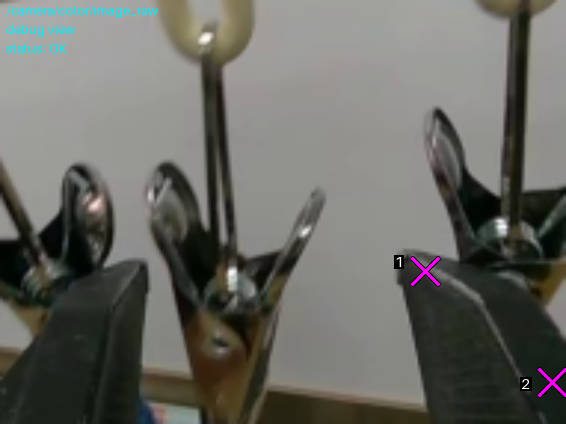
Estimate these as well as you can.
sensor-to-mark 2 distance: 7.1 cm
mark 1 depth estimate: 10.0 cm
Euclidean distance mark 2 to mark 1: 3.0 cm
